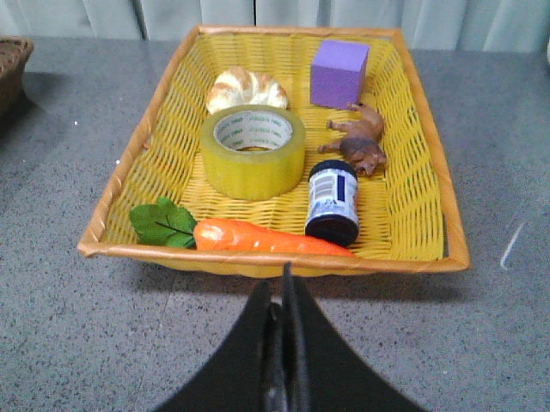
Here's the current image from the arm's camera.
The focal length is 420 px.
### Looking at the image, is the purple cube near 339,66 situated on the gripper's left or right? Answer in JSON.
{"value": "right"}

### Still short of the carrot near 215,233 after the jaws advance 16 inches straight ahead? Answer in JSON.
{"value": false}

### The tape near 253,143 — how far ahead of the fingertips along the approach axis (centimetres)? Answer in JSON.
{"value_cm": 38.5}

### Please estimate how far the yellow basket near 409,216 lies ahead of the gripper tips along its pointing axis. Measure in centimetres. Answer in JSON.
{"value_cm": 25.3}

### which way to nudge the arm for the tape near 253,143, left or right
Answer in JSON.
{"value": "left"}

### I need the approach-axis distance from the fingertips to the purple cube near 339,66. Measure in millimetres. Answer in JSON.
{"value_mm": 424}

